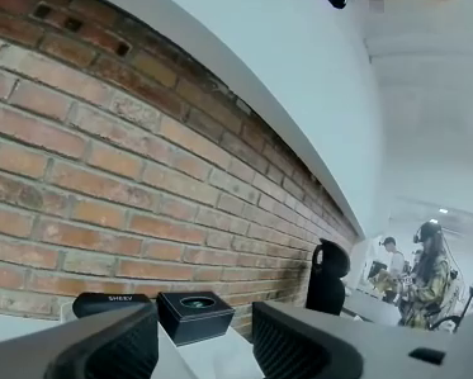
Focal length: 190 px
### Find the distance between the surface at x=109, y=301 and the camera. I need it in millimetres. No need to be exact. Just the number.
255

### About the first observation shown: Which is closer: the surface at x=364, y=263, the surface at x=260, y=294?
surface at x=260, y=294

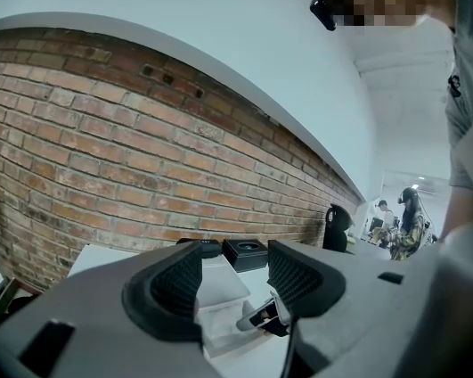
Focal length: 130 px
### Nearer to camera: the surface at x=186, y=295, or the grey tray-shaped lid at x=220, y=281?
surface at x=186, y=295

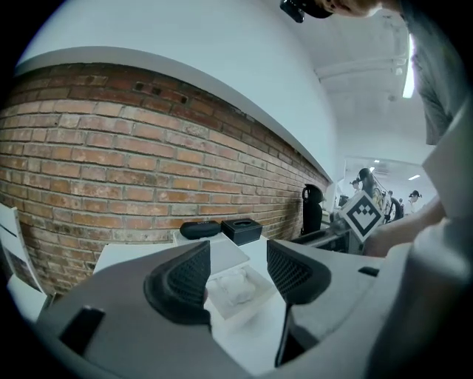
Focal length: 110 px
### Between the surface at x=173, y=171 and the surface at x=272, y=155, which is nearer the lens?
surface at x=173, y=171

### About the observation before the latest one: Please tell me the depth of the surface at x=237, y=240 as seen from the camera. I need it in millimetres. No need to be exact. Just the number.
605

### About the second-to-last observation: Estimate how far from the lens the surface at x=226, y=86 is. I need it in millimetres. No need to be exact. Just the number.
432

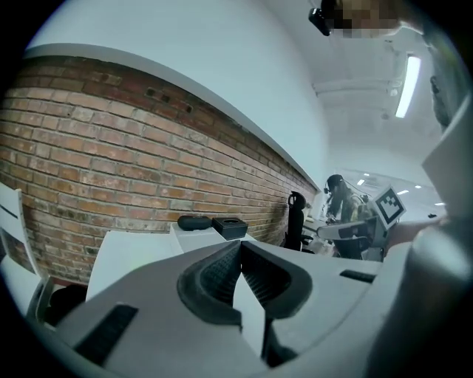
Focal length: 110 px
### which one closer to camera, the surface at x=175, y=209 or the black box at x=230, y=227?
surface at x=175, y=209

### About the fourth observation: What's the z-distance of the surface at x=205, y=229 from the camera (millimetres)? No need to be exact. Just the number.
494

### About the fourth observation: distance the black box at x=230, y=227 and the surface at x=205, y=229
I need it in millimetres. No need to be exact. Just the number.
155

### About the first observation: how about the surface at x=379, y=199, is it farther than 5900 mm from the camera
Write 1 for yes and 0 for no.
0

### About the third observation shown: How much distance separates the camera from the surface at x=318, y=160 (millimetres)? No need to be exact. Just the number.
1072

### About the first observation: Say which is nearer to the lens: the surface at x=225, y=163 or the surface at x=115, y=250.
surface at x=115, y=250

